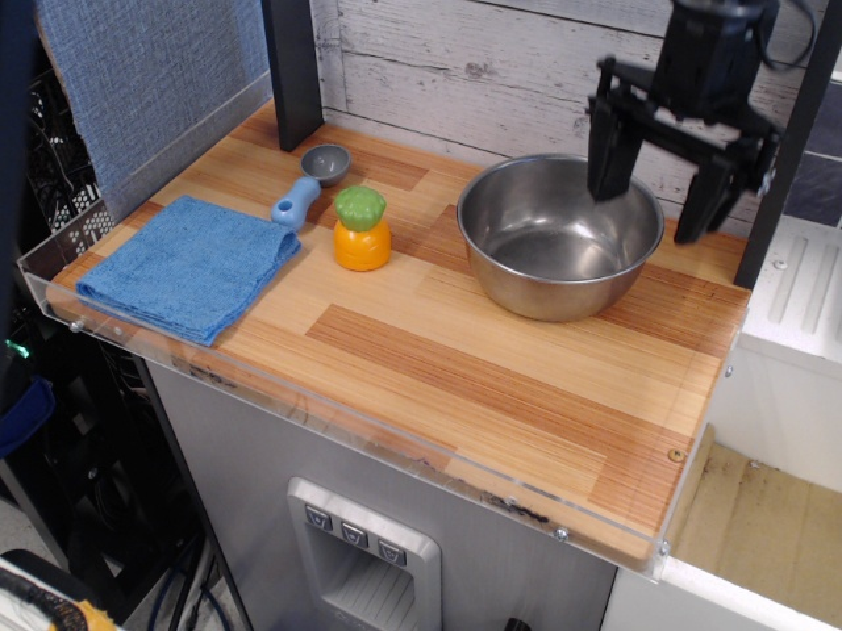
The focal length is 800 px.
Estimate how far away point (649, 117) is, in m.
0.399
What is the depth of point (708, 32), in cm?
34.7
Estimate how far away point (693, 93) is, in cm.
36.3
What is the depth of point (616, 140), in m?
0.406
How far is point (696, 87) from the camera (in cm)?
36.0
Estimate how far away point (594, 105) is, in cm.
41.5
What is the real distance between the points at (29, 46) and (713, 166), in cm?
30.8
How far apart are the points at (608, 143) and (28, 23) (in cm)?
32.3
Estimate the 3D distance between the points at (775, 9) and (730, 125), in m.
0.057
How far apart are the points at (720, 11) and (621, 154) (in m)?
0.094
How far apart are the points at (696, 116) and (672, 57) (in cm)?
2.9
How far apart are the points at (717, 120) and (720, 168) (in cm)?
2.2
